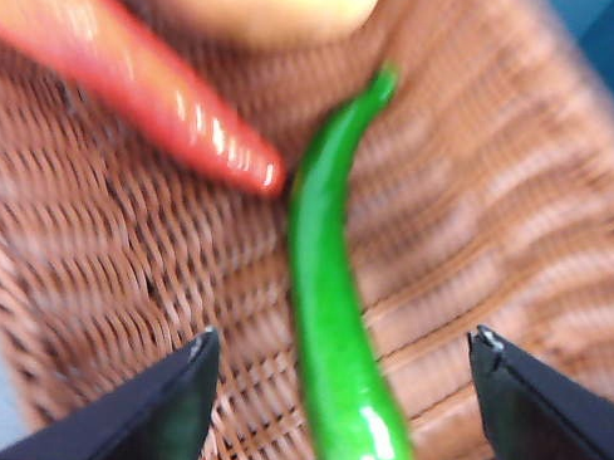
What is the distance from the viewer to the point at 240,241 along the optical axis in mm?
226

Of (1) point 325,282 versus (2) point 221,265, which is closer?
(1) point 325,282

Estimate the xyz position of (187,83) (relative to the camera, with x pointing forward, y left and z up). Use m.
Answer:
(0.206, 0.042, 0.052)

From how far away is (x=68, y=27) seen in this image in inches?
7.63

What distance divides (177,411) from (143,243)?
0.423 feet

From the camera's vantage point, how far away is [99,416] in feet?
0.304

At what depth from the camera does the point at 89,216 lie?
0.214 m

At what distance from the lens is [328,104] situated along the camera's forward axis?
0.237 meters

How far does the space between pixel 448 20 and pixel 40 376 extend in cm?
17.9

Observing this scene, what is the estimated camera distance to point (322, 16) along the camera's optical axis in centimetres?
21.7

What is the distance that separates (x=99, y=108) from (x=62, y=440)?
17.9 centimetres

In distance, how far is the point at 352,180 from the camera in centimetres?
22.9

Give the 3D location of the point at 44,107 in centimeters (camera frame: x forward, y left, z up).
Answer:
(22.4, 9.8, 4.6)

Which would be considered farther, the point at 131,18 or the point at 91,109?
the point at 91,109

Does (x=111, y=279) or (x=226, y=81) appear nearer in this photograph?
(x=111, y=279)

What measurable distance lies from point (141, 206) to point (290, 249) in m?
0.064

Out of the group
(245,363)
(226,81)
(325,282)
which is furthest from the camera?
(226,81)

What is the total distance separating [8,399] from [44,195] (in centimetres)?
8.5

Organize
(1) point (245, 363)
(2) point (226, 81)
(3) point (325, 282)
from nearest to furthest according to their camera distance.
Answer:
(3) point (325, 282) → (1) point (245, 363) → (2) point (226, 81)

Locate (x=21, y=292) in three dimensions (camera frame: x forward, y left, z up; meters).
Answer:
(0.174, 0.083, -0.018)

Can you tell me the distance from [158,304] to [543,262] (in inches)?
5.68

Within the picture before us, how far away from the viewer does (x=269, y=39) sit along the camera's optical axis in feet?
0.742

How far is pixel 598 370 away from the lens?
198mm
